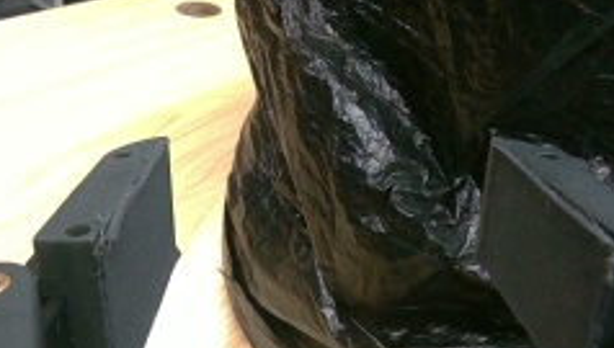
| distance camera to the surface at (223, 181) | 0.36 meters |
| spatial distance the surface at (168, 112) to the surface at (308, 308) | 0.27 meters |
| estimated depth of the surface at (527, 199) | 0.09 meters |
